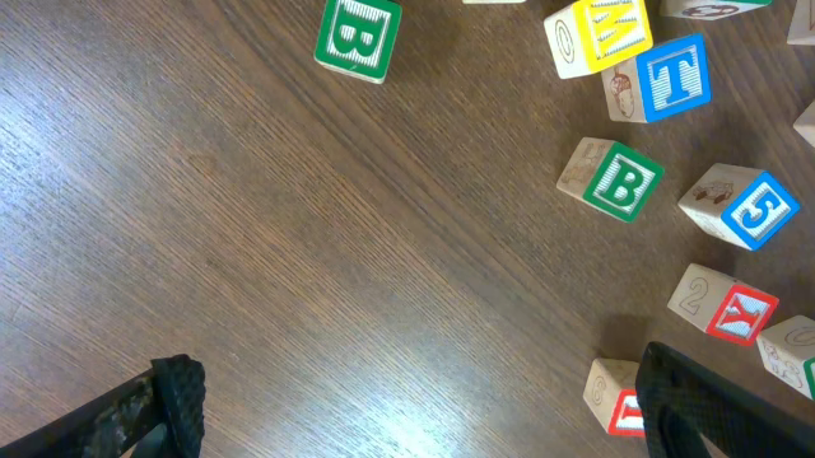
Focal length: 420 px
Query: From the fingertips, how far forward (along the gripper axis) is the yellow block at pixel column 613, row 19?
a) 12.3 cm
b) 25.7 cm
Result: a)
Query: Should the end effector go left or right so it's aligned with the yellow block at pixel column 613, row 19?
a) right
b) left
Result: a)
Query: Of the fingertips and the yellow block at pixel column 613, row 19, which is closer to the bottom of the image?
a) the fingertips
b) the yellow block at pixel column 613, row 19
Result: a)
